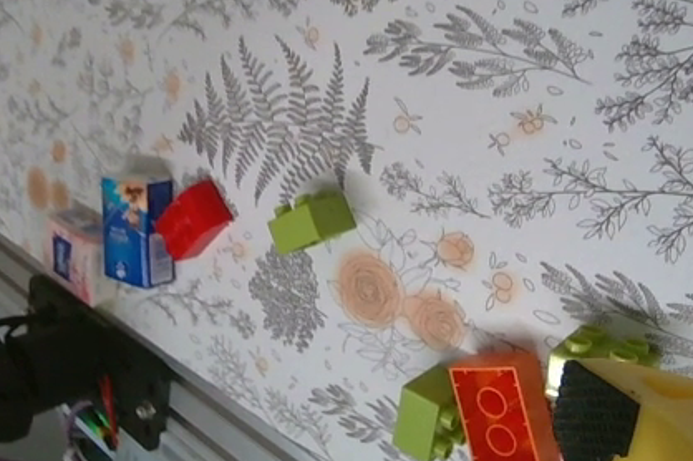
- Suppose the image is cut down the middle and the two halves trade places. Would the loose red brick at (196, 219) then sit in the left-hand half? Answer in JSON.
- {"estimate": "no"}
- Imagine looking back at the camera from the far side of the scene. Would the green brick at (312, 221) be on your right or left compared to the red-orange brick at (503, 417)? Answer in JSON.
- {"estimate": "right"}
- Suppose the right side of the image were blacked out. Would the loose red brick at (196, 219) be hidden? Answer in JSON.
- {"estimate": "no"}
